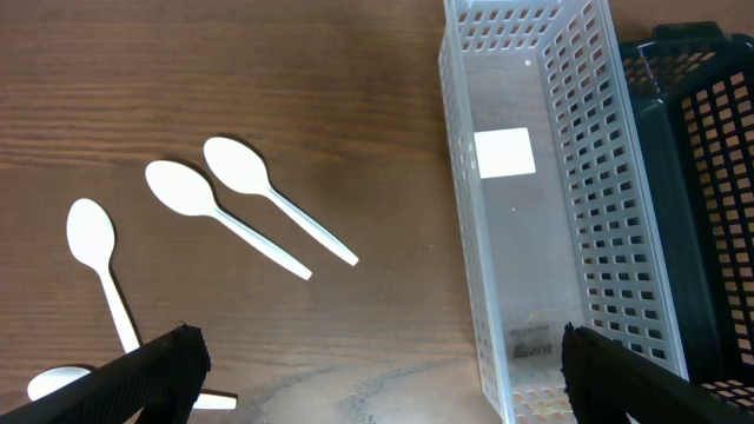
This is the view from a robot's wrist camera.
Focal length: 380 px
Q1. Would you need to subtract from the black basket @ 687,66's x-coordinate to reach the centre's x?
A1. yes

Q2. In the picture, is moving to the black basket @ 687,66 from the centre a move towards or away from the left edge?
A2. away from

